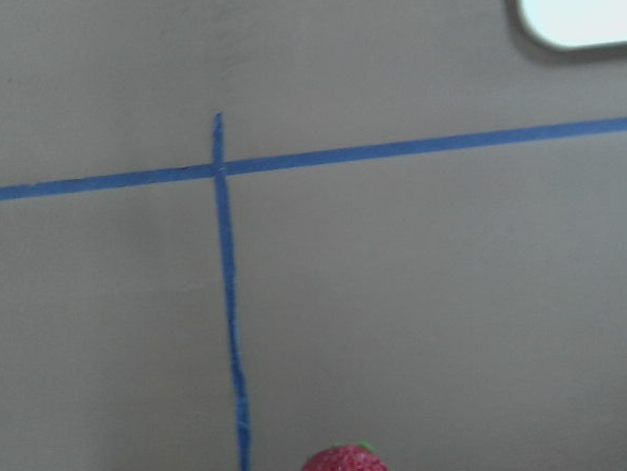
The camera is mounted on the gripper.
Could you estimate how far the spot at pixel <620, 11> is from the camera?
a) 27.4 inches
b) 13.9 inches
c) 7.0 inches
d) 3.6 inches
b) 13.9 inches
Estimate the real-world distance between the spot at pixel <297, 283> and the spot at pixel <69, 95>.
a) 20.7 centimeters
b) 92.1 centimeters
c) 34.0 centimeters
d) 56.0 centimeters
a) 20.7 centimeters
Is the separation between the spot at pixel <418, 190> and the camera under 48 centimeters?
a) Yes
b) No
a) Yes
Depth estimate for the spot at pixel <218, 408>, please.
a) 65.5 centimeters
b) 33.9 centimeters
b) 33.9 centimeters
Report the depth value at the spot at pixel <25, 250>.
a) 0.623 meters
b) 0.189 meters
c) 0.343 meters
c) 0.343 meters
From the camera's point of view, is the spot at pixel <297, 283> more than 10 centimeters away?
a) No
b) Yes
b) Yes
